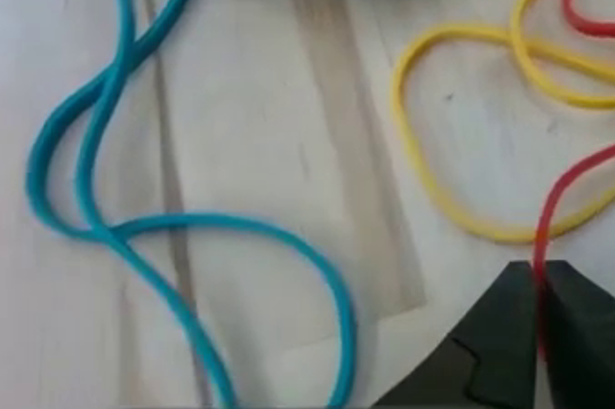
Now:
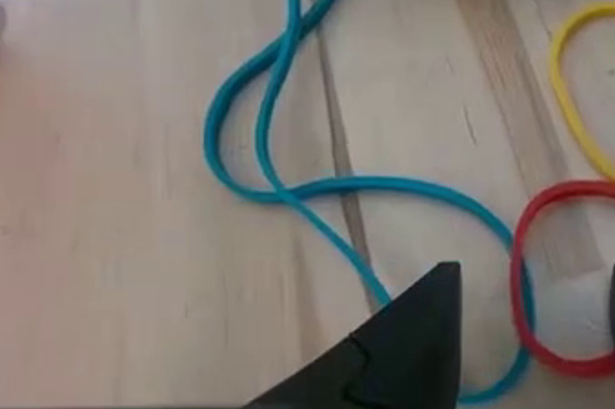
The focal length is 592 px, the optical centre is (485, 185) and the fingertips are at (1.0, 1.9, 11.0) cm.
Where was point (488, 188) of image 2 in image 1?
[317, 223]
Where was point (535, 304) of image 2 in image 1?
[358, 343]
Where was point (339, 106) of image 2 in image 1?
[174, 136]
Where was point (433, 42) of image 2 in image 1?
[273, 67]
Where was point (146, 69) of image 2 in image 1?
out of view
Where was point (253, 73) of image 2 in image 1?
[81, 107]
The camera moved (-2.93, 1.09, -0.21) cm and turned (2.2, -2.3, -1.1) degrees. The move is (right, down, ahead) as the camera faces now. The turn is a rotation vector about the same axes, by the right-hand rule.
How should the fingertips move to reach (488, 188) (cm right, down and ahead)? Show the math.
Match in image 1: (317, 223)
Lens distortion: small
Corrected for the turn = (317, 223) rotated by (-2.2, 2.3, 1.1) degrees = (341, 242)
Parallax in x = 341 - 488 = -147 px
Pixels from centre = 341 - 485 = -144 px
Depth = (focal length * move right - pixels from centre * move ahead) / parallax = (592 * (-2.93) - (-144) * (-0.21)) / (-147) = (-1734.56 - 30.24) / (-147) = -1764.8 / (-147) = 12.0 cm
Right of the camera = (x - centre x) * depth / focal length = (488 - 485) * 12.0 / 592 = 0.1 cm
Down from the camera = (y - centre y) * depth / focal length = (188 - 185) * 12.0 / 592 = 0.1 cm
From the fingertips = (right, down, depth) - fingertips = (0.1, 0.1, 12.0) - (1.0, 1.9, 11.0) = (-0.9, -1.8, 1.0) cm
Is that point where the fingertips would close? no
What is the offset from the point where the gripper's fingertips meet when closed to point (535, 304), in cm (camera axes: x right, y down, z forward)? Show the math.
Match in image 1: (358, 343)
Lens distortion: small
Corrected for the turn = (358, 343) rotated by (-2.2, 2.3, 1.1) degrees = (378, 364)
Parallax in x = 378 - 535 = -157 px
Pixels from centre = 378 - 485 = -107 px
Depth = (focal length * move right - pixels from centre * move ahead) / parallax = (592 * (-2.93) - (-107) * (-0.21)) / (-157) = (-1734.56 - 22.47) / (-157) = -1757.03 / (-157) = 11.2 cm
Right of the camera = (x - centre x) * depth / focal length = (535 - 485) * 11.2 / 592 = 0.9 cm
Down from the camera = (y - centre y) * depth / focal length = (304 - 185) * 11.2 / 592 = 2.3 cm
From the fingertips = (right, down, depth) - fingertips = (0.9, 2.3, 11.2) - (1.0, 1.9, 11.0) = (-0.1, 0.4, 0.2) cm
Is that point where the fingertips would close? yes
